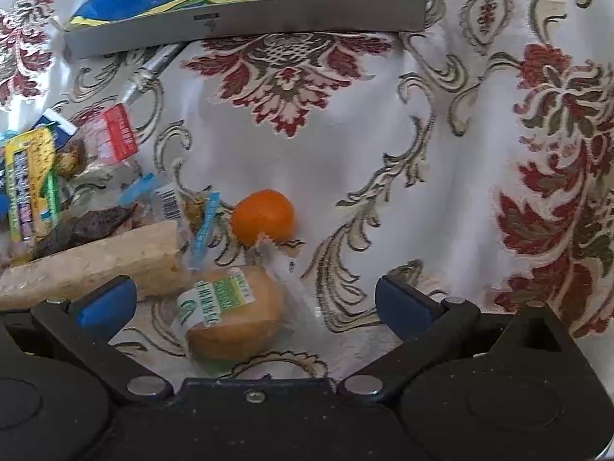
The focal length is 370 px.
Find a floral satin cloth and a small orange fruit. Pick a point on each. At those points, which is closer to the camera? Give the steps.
Floral satin cloth: pixel (473, 157), depth ~ 18.3 cm
Small orange fruit: pixel (266, 211), depth ~ 20.8 cm
Compare the depths: 18.3 < 20.8
Closer to the camera: floral satin cloth
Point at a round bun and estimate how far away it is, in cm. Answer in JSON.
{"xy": [247, 329], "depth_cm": 15.3}
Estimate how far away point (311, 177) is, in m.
0.24
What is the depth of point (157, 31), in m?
0.31
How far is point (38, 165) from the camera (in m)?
0.24
